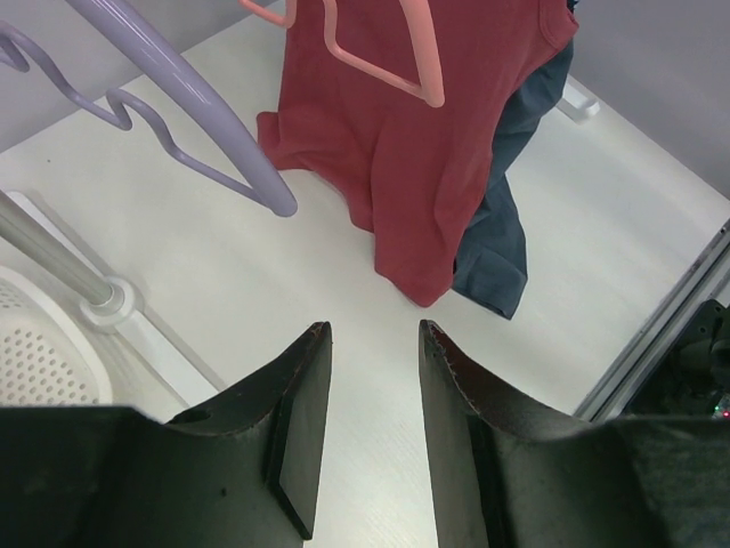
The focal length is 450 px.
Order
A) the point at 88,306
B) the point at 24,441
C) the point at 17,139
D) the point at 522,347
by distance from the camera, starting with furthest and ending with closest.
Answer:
1. the point at 17,139
2. the point at 522,347
3. the point at 88,306
4. the point at 24,441

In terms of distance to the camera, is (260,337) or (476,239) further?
(476,239)

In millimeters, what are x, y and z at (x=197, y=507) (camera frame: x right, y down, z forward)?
(-19, 25, 48)

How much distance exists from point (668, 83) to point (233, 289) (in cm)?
65.2

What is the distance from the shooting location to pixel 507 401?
8.2 cm

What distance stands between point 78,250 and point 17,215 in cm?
20.7

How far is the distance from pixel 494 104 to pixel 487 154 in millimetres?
66

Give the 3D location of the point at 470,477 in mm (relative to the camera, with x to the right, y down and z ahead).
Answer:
(15, 31, 68)

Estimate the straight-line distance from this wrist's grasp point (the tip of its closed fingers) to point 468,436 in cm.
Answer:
8.2

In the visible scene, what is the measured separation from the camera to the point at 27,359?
46.7 cm

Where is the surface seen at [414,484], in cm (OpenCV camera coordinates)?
(4.6, 21.9, 46.3)

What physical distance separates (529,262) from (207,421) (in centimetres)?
55.0

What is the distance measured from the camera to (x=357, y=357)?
1.658ft

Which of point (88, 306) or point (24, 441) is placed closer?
point (24, 441)

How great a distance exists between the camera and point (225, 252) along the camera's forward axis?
0.535m

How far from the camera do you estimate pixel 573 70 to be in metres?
0.693

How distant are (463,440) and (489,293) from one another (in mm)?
478

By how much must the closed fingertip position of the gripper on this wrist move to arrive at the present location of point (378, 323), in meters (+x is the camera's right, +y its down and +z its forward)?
(0.008, 0.038, 0.372)

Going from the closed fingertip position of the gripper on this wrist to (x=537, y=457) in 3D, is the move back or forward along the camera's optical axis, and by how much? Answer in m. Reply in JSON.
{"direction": "back", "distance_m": 0.104}

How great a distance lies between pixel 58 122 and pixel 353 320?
0.467 metres

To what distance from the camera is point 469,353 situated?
51.9 centimetres

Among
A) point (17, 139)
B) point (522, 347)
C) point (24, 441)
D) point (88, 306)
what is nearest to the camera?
point (24, 441)

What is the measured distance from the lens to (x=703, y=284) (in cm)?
58.2

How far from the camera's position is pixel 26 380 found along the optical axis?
45.9cm

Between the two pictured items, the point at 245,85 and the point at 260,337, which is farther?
the point at 245,85

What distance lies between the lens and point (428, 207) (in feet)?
1.620

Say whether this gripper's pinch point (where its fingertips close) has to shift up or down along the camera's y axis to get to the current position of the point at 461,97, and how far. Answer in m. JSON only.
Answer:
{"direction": "up", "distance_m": 0.179}
